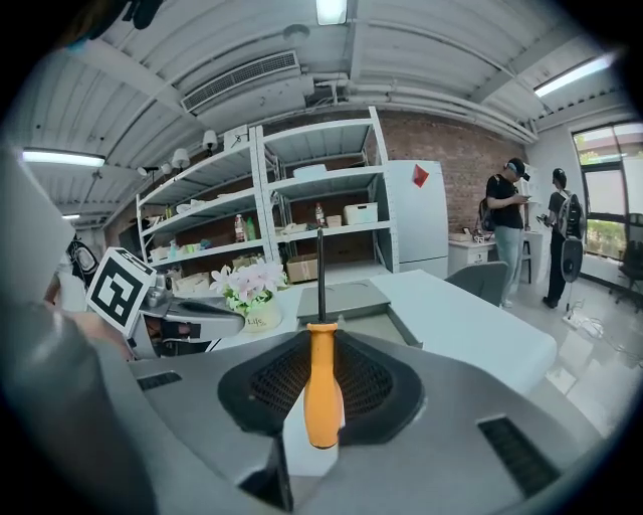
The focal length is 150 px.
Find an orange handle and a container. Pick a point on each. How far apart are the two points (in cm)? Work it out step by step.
Orange handle: pixel (323, 394), depth: about 9.3 cm
Container: pixel (358, 213), depth: about 109.2 cm
Difference across the image: about 50.4 cm
Depth difference = 109.2 - 9.3 = 99.9 cm
Total distance = sqrt(difference across the image^2 + depth difference^2) = sqrt(50.4^2 + 99.9^2) = 111.9 cm
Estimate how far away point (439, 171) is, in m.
1.00
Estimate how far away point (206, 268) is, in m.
1.91
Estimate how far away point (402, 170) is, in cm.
104.5
